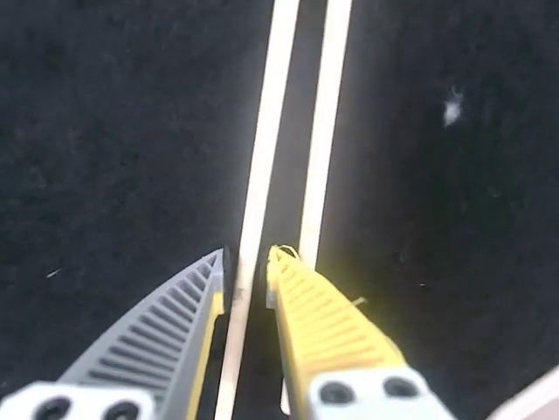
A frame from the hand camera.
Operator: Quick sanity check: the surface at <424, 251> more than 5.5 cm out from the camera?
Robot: yes
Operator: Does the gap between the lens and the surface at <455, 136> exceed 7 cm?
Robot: yes
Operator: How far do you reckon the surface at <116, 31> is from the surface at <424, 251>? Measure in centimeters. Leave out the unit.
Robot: 10.7
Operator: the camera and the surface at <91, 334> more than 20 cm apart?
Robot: no
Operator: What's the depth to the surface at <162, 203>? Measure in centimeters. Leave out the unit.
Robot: 11.1
